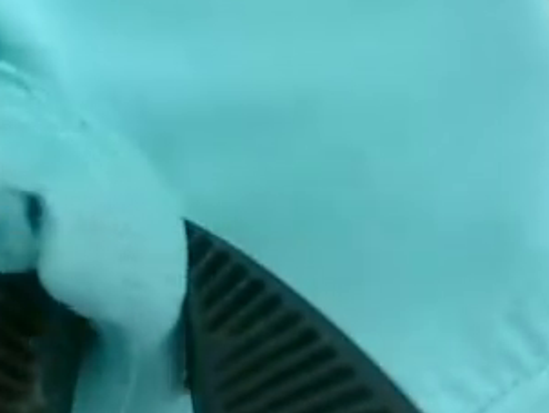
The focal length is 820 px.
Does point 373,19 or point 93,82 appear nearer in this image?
point 93,82

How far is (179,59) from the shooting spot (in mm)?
141

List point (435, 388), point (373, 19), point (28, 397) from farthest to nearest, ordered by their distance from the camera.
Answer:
point (435, 388), point (373, 19), point (28, 397)

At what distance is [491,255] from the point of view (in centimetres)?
18.8

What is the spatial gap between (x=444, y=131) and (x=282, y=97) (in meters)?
0.038

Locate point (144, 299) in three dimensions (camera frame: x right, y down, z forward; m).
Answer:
(-0.018, 0.013, 0.118)

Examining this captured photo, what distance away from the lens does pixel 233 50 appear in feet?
0.477

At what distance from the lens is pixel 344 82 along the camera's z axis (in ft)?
0.521

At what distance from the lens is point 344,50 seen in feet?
0.514

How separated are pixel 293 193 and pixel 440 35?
0.043m

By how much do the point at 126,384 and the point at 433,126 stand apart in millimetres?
83

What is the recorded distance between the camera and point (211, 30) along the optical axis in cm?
14.2

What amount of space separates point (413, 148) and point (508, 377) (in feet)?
0.189

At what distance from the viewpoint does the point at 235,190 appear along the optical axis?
154 mm

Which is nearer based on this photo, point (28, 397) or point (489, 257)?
point (28, 397)

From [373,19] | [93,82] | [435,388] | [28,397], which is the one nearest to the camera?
[28,397]

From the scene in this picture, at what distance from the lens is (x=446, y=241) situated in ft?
0.595

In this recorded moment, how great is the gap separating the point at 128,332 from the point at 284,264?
0.051 metres

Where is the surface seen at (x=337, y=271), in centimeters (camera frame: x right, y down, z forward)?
(1.2, 1.3, 17.1)

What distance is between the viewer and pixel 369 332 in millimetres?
178

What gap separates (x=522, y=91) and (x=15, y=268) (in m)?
0.111

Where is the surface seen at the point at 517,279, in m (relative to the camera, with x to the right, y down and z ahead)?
(0.052, 0.015, 0.192)
